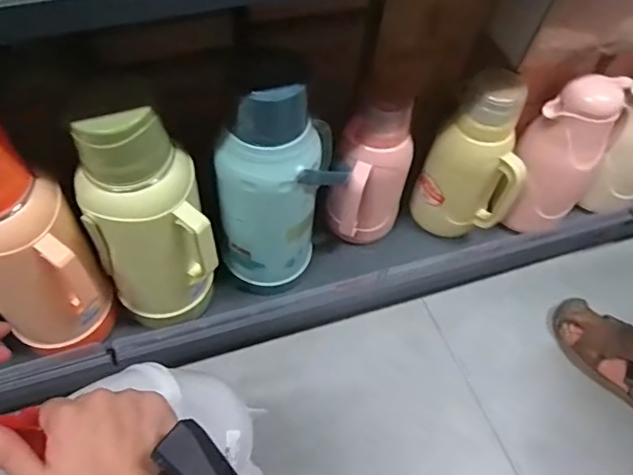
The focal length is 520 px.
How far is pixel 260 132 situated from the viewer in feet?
2.036

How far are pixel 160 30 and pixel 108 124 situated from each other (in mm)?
166

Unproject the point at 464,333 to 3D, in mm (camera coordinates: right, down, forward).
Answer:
(276, 180, 993)

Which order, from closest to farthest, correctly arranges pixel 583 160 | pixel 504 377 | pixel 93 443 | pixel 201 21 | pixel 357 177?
pixel 93 443
pixel 201 21
pixel 357 177
pixel 583 160
pixel 504 377

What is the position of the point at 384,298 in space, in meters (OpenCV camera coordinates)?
(0.125, 0.113, 0.965)

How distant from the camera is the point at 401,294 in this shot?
3.177ft

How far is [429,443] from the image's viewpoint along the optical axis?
0.908 metres

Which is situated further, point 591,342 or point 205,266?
point 591,342

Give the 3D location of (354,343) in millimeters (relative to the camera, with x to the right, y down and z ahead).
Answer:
(70, 195, 962)

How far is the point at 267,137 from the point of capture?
0.624 m

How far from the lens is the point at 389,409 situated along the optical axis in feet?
3.059

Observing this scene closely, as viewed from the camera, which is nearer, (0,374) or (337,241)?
(0,374)

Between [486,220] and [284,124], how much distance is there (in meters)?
0.429

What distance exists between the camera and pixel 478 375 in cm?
95.4

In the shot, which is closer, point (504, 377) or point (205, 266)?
point (205, 266)

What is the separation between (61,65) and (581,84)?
712mm

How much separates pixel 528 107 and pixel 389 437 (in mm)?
595

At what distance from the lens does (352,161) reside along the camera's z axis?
2.531ft

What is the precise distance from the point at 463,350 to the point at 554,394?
0.530 ft

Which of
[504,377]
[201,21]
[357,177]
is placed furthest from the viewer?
[504,377]

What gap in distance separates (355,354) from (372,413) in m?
0.105

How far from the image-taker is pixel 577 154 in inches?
32.48

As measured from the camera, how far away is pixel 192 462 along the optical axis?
32.7 cm
